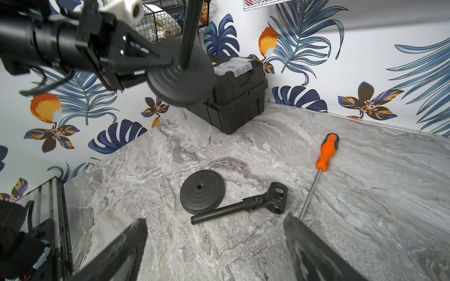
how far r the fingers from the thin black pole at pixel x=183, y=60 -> 8.4 inches.
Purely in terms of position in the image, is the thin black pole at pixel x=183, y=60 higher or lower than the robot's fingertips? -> Higher.
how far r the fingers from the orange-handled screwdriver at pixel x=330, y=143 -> 15.3 inches.
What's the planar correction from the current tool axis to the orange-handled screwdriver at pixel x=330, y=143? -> Right by 10.5 inches / down by 3.6 inches.
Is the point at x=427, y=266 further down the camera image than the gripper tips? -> Yes.
